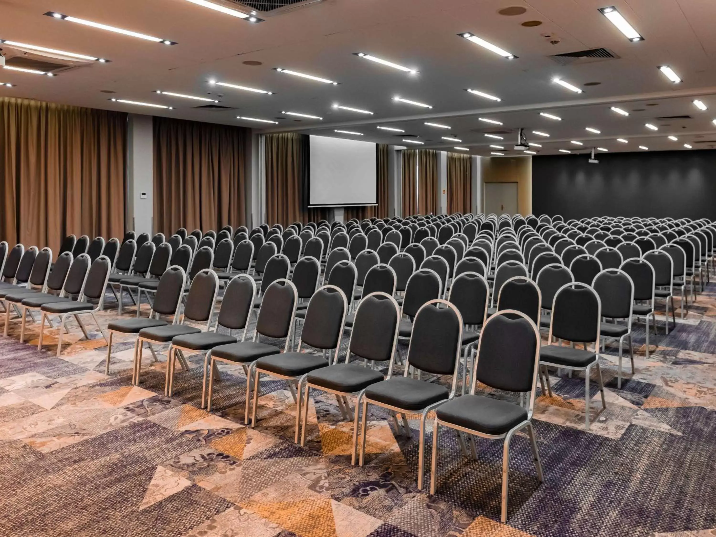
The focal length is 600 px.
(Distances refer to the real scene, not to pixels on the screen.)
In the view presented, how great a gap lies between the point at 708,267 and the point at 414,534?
40.3ft

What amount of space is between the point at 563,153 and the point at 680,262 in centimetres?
2043

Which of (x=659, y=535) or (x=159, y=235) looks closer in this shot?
(x=659, y=535)

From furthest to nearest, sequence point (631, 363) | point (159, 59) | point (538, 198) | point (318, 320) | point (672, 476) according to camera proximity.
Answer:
point (538, 198) > point (159, 59) > point (631, 363) > point (318, 320) > point (672, 476)

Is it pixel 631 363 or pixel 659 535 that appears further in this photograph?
pixel 631 363

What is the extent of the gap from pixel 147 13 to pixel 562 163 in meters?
25.5

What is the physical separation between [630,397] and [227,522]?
354 cm

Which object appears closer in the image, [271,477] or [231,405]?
[271,477]

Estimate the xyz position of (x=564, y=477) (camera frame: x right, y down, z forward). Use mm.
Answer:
(1221, 1239, 3529)

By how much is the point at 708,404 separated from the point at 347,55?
601cm

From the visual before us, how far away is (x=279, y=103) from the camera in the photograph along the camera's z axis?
1234 centimetres

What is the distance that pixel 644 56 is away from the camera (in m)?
8.34

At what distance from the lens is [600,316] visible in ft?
15.3

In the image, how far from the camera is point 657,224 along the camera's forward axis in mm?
17250

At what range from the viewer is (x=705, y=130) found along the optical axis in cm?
1773

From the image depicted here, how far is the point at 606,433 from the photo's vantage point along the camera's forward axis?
4.22 meters

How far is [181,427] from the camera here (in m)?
4.36

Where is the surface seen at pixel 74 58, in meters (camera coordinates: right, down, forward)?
(-3.94, -2.91, 8.28)

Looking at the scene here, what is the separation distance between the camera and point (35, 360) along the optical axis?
6148mm

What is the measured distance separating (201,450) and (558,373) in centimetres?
339

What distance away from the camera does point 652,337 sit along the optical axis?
7.14 meters

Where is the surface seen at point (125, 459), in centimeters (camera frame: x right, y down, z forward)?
(-149, 122, 382)

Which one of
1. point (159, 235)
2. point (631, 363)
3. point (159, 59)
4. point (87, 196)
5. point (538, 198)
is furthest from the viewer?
point (538, 198)
